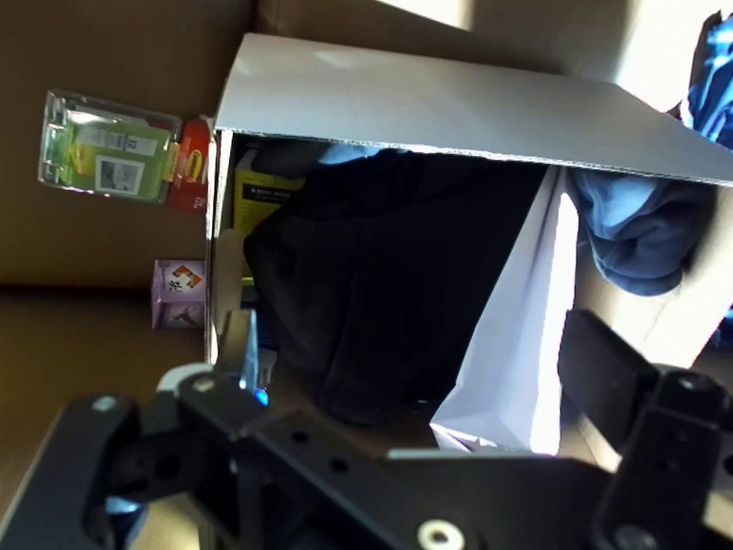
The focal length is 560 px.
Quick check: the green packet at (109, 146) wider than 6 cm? yes
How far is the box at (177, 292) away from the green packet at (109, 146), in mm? I'd say 180 mm.
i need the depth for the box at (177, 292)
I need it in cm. 64.5 cm, roughly.
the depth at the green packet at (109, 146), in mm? About 550 mm.
